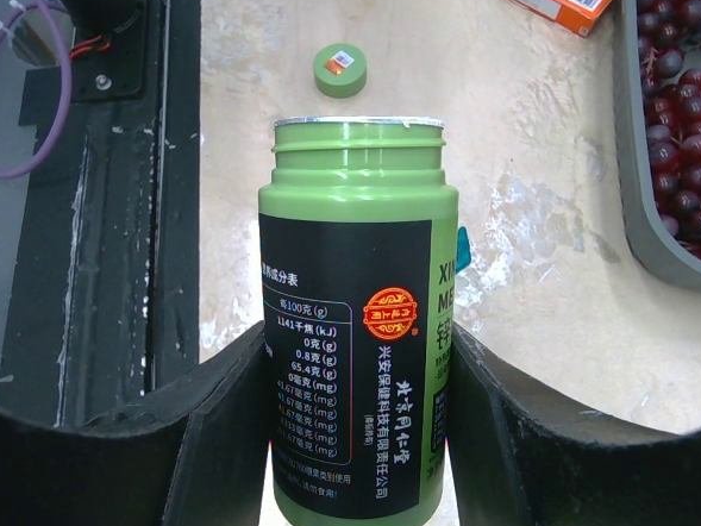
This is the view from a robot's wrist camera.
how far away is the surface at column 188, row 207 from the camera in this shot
40.9 centimetres

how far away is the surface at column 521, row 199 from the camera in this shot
38.9 centimetres

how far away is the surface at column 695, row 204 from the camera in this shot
32.6 centimetres

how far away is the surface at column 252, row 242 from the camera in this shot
39.2 centimetres

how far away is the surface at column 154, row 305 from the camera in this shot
37.9 centimetres

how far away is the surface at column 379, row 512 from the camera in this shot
11.0 centimetres

